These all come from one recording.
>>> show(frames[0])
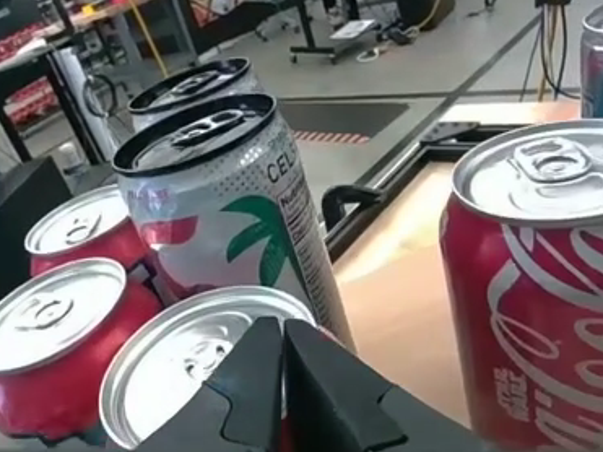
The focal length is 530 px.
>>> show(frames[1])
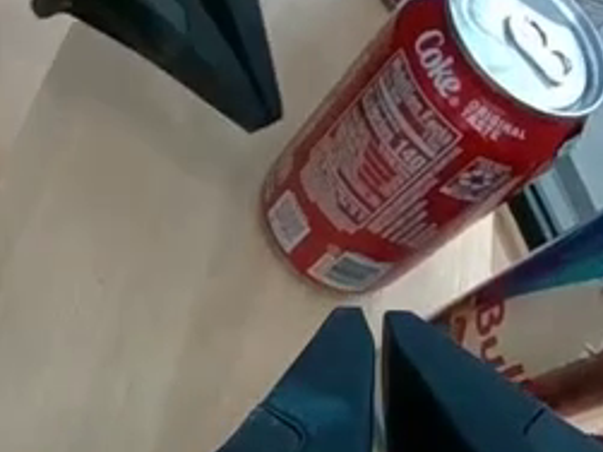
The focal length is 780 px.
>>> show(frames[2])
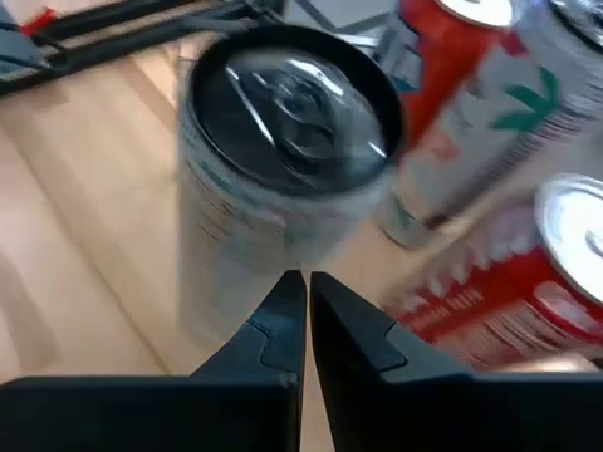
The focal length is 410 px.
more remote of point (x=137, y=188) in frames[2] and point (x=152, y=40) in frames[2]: point (x=152, y=40) in frames[2]
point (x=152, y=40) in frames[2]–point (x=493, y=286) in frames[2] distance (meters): 0.5
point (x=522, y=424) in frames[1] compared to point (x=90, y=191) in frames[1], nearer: point (x=522, y=424) in frames[1]
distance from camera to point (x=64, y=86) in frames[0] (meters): 3.1
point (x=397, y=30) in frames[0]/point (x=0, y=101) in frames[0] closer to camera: point (x=0, y=101) in frames[0]
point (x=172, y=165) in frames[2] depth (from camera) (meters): 0.4
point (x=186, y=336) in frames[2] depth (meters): 0.4
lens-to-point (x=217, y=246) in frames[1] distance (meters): 0.3
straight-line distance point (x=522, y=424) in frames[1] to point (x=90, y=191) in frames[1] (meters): 0.2
